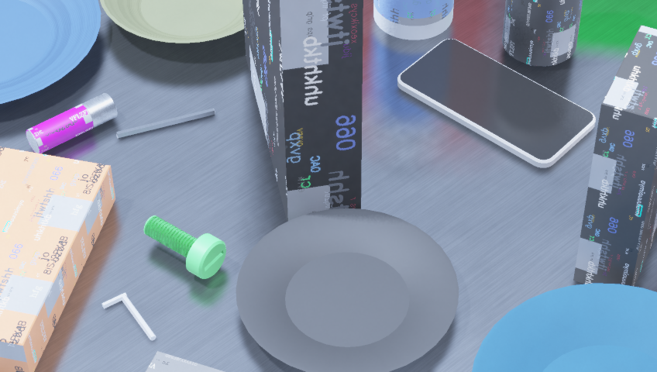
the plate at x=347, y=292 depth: 109.0 cm
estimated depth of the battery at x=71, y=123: 119.4 cm
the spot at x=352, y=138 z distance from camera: 108.8 cm
